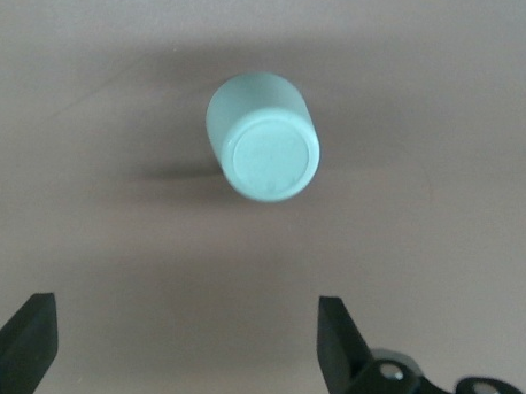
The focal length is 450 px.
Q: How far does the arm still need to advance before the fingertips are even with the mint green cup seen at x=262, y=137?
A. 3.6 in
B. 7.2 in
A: A
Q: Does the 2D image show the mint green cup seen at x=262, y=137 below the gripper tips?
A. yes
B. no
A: B
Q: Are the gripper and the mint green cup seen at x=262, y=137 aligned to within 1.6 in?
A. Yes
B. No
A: B
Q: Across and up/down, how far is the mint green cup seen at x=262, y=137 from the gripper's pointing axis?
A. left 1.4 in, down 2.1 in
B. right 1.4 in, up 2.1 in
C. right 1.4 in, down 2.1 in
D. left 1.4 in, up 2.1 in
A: B
